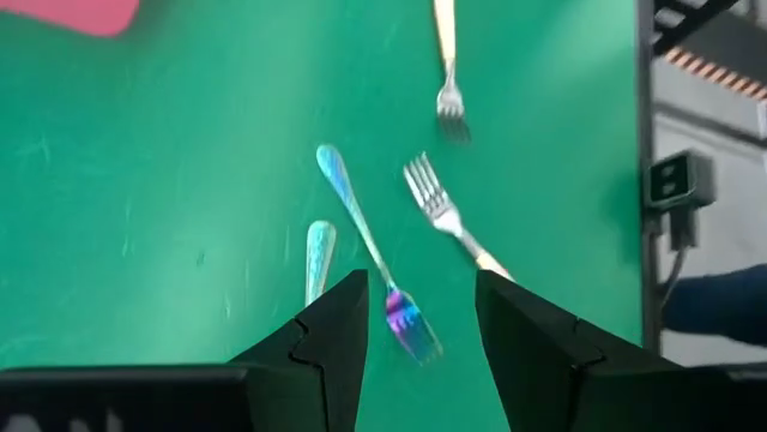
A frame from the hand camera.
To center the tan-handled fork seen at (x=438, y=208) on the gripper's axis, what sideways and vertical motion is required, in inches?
Aligning the claw with the tan-handled fork seen at (x=438, y=208) in gripper coordinates takes 1.2 in right and 1.7 in down.

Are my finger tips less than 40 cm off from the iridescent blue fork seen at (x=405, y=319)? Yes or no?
yes

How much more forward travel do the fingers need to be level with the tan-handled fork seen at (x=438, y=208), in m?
I'd say 0.203 m.

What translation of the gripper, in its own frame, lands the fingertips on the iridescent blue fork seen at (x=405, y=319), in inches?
Move the gripper 0.1 in right, 4.3 in down and 5.6 in forward.

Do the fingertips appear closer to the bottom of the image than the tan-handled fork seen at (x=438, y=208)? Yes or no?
Yes.

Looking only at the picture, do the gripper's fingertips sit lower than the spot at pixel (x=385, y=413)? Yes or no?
No.

